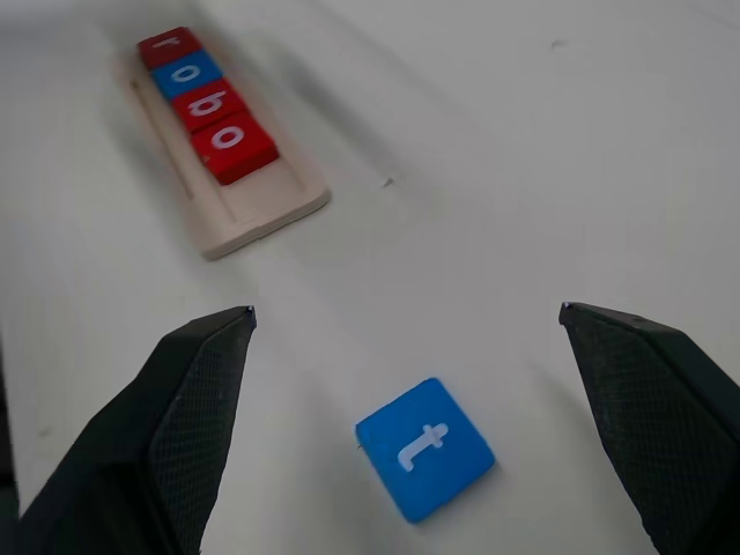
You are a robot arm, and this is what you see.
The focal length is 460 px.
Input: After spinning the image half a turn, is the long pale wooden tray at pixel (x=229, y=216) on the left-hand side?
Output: no
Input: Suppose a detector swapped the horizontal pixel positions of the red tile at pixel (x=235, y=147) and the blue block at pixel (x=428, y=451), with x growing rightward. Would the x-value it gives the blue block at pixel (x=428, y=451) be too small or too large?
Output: too small
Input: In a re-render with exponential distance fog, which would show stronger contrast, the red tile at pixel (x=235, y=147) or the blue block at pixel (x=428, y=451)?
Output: the blue block
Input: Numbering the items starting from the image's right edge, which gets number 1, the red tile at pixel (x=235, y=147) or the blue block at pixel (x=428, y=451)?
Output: the blue block
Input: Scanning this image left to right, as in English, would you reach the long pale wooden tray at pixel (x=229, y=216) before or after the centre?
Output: before
